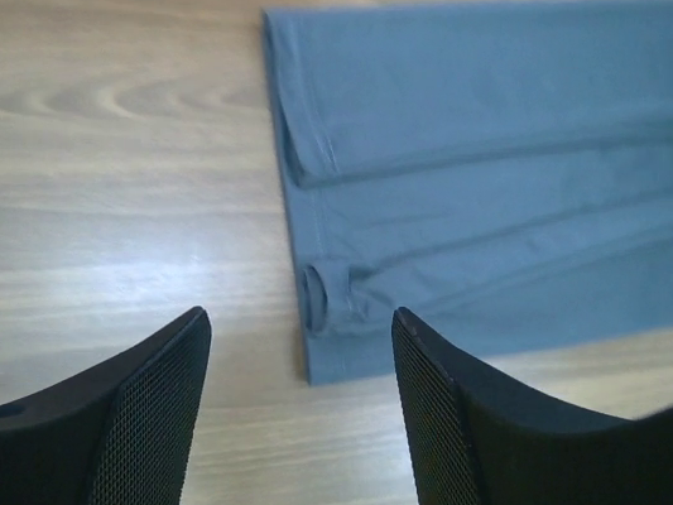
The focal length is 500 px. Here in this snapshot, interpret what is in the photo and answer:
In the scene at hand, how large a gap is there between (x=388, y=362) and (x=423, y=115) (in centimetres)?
14.5

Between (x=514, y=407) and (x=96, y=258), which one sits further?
(x=96, y=258)

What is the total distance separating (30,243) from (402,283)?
19.7 centimetres

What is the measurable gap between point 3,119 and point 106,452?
0.243 meters

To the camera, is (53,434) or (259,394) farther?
(259,394)

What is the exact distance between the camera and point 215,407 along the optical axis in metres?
0.253

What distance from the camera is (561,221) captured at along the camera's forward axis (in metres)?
0.305

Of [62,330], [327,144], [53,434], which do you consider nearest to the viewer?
[53,434]

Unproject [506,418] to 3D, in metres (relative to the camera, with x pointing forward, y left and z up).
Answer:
(0.068, -0.023, -0.023)

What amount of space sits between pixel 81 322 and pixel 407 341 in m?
0.191

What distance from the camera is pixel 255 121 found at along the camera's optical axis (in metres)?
0.276

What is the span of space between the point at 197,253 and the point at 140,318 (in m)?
0.045

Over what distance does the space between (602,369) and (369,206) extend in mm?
173

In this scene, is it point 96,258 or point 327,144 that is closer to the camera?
point 96,258

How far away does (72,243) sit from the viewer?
24.9cm

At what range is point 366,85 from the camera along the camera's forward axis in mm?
289

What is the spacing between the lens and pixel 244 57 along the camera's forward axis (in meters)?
0.279

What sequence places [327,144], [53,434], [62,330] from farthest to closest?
[327,144]
[62,330]
[53,434]

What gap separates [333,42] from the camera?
288mm

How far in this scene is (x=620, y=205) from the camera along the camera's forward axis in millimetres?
315

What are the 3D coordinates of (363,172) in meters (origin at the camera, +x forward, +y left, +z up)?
(0.280, -0.015, 0.045)

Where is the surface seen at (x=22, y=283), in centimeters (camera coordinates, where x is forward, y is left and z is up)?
(24.2, 15.9, -1.6)

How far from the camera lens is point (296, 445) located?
25.9cm
